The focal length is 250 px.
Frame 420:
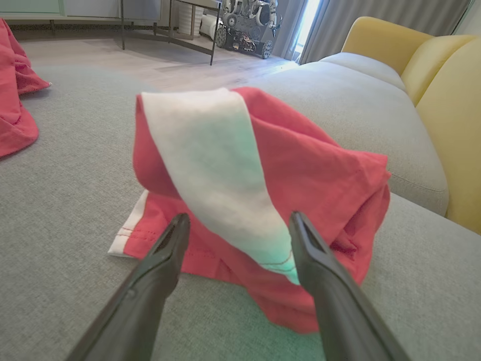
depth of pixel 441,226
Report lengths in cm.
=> 27.9 cm
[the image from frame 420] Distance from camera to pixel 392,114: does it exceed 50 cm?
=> yes
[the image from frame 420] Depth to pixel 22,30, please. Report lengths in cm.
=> 185.6 cm
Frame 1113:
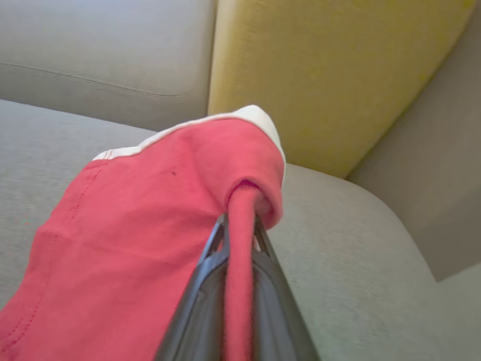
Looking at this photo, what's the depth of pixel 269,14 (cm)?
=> 31.9 cm
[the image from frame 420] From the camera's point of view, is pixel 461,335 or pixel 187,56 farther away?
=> pixel 187,56
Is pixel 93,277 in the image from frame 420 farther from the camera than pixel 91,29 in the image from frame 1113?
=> no
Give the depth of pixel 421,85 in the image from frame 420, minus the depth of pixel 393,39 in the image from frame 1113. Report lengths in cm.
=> 100.9 cm
